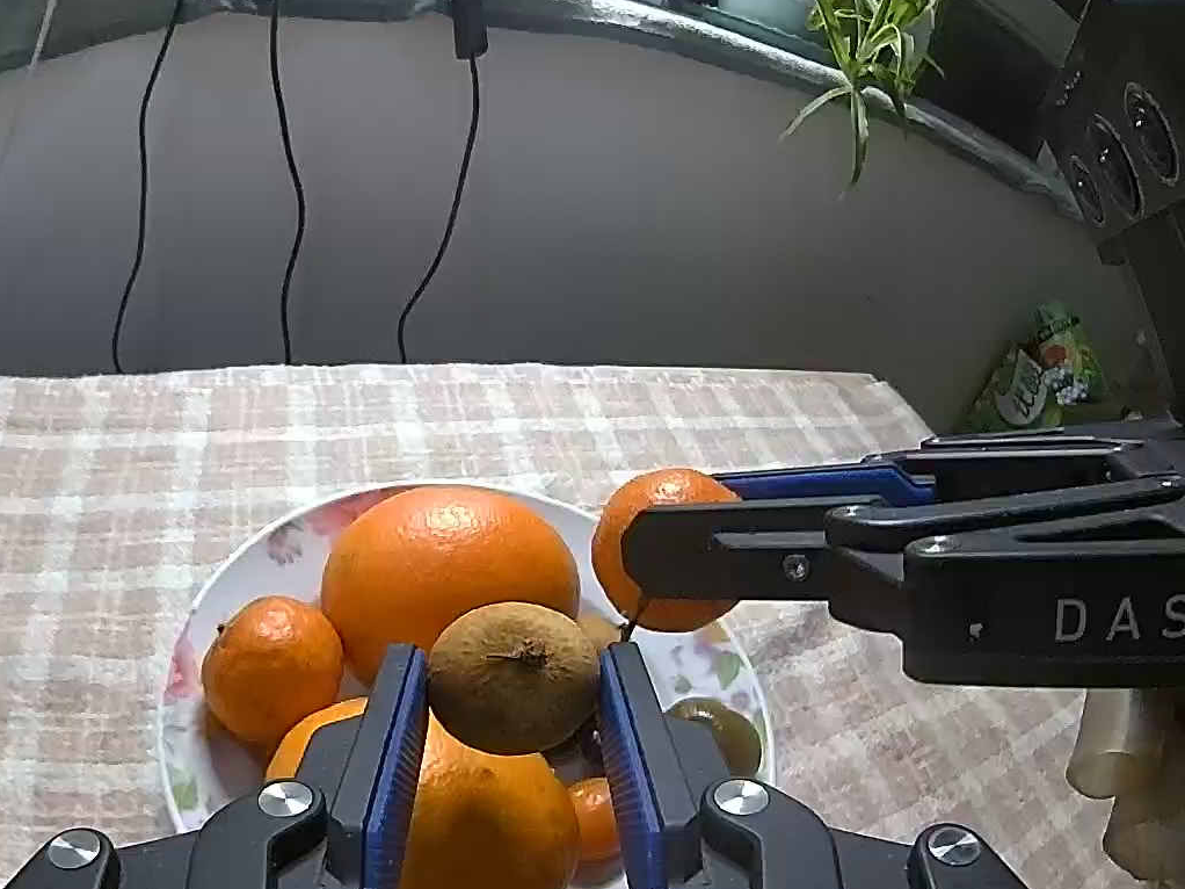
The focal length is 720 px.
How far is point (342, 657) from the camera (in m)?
0.179
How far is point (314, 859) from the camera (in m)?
0.073
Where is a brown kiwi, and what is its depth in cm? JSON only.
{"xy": [516, 679], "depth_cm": 11.2}
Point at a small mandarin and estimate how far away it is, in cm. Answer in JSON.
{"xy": [273, 667], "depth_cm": 16.3}
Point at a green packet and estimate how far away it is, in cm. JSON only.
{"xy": [1031, 377], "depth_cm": 67.0}
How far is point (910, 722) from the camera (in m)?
0.249
